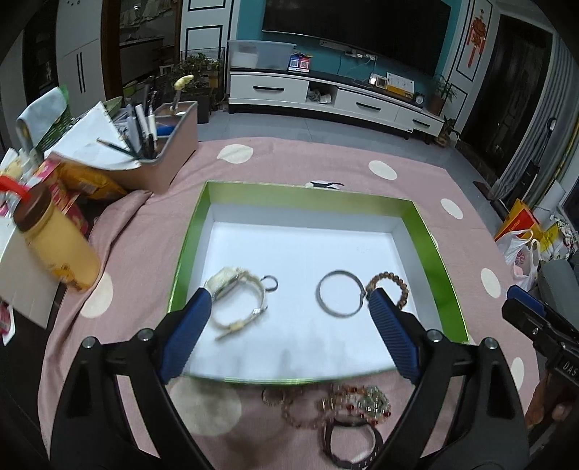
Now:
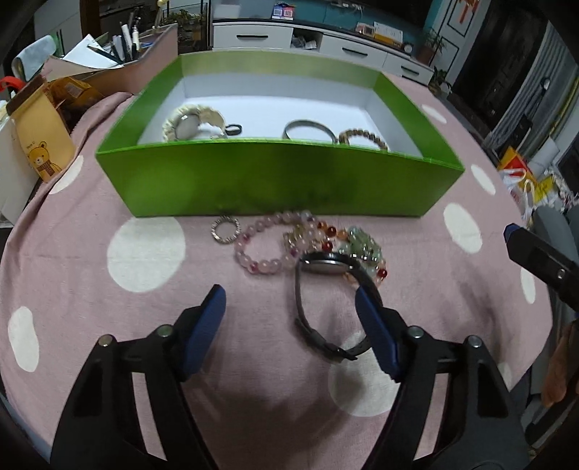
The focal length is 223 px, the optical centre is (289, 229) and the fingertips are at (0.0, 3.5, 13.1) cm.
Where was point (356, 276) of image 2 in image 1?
[370, 424]
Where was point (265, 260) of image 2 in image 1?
[304, 419]
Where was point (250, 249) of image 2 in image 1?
[293, 409]
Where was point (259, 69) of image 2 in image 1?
[290, 201]
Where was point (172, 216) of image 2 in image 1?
[227, 381]
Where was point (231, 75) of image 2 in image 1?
[263, 208]
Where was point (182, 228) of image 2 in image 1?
[237, 392]
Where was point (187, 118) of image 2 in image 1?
[228, 285]
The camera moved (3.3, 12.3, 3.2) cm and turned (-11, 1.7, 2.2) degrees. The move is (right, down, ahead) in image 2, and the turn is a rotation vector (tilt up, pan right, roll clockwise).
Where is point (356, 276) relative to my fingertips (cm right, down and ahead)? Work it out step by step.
Same point in image 1: (370, 424)
Lens distortion: too large to triangulate
Depth by eye ≈ 14.2 cm
Right of the camera ≈ 4.5 cm
Down from the camera ≈ 3.2 cm
Offset = (right, down, depth) − fingertips = (4.5, 3.2, 14.2) − (0.0, 3.5, 13.1) = (4.5, -0.3, 1.1) cm
Between the fingers? maybe
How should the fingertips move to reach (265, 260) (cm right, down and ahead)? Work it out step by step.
Same point in image 1: (304, 419)
Lens distortion: too large to triangulate
Depth by eye ≈ 15.6 cm
Right of the camera = (x − centre x) × depth ÷ focal length = (265 − 289) × 15.6 ÷ 223 = -1.7 cm
Down from the camera = (y − centre y) × depth ÷ focal length = (260 − 229) × 15.6 ÷ 223 = 2.2 cm
Offset = (right, down, depth) − fingertips = (-1.7, 2.2, 15.6) − (0.0, 3.5, 13.1) = (-1.7, -1.3, 2.5) cm
Between the fingers? no
